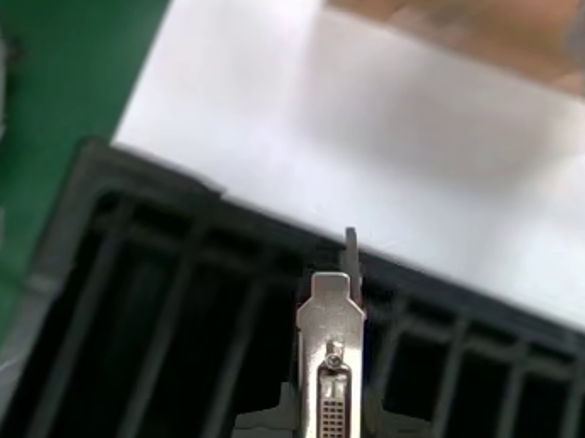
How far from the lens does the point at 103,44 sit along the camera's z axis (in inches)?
46.87

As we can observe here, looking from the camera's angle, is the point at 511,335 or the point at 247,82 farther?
the point at 247,82

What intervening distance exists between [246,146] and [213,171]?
0.032 metres

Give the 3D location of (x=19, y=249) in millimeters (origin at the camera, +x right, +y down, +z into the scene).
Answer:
(-456, 49, 1111)

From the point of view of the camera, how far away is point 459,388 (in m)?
0.391

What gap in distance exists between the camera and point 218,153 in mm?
491

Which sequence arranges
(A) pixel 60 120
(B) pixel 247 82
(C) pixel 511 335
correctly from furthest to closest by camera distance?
(A) pixel 60 120
(B) pixel 247 82
(C) pixel 511 335

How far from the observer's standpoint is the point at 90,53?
46.58 inches

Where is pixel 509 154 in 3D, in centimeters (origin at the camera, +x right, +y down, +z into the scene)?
(18.2, -5.4, 55.3)

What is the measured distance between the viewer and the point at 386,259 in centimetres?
37.7

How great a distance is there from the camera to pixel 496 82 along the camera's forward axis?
1.831 feet

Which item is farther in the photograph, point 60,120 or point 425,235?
point 60,120

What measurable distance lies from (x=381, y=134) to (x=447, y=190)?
7.0 centimetres

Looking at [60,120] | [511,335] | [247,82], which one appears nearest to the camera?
[511,335]

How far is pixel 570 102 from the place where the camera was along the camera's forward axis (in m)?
0.571

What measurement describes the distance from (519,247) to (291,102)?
0.721ft

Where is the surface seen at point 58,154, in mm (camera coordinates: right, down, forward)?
(-407, -113, 1146)

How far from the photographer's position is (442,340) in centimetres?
38.0

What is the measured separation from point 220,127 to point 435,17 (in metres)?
0.186

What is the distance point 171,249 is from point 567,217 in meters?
0.354

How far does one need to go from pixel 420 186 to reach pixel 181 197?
24.0 cm

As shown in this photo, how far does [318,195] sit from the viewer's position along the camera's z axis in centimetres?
50.7
